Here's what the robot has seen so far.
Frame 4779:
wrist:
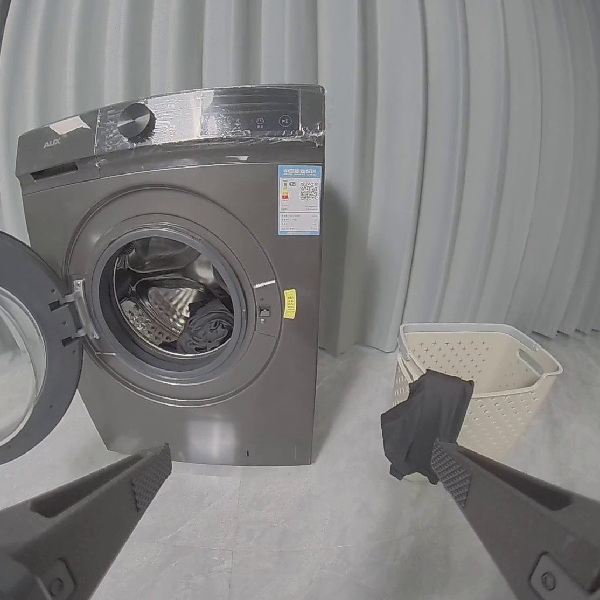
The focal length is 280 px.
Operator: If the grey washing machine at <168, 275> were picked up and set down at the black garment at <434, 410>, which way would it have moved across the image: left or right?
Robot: Right
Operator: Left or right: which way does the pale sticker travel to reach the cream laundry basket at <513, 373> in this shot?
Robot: Right
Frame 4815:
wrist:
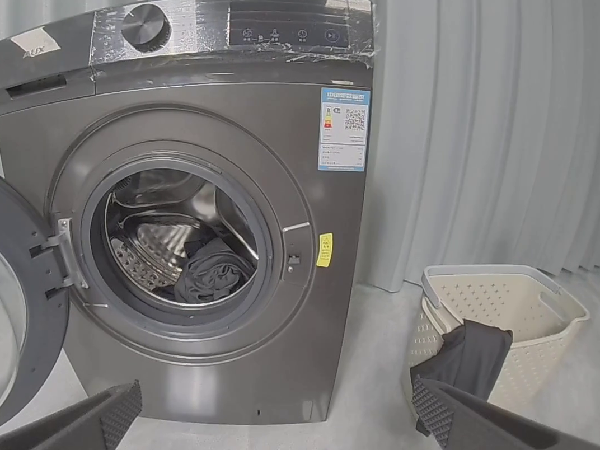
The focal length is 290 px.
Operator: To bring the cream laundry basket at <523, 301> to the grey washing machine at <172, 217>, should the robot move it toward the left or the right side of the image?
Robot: Left
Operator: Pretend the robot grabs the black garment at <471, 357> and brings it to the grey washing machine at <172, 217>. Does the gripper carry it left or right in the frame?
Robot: Left
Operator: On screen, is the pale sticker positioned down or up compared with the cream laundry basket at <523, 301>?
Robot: Up
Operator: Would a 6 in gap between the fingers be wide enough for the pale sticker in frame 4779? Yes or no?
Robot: Yes
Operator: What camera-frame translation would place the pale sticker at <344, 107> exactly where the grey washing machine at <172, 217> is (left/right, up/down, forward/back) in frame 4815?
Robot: Left: 14.0 in, down: 4.7 in, forward: 15.3 in
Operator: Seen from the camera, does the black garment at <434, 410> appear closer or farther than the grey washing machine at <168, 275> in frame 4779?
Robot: Closer
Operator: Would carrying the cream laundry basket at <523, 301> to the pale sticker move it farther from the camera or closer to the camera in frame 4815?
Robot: Closer
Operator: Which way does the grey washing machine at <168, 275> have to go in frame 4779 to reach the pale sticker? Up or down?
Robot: Up
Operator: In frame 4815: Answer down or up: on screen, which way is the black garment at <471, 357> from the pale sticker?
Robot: Down
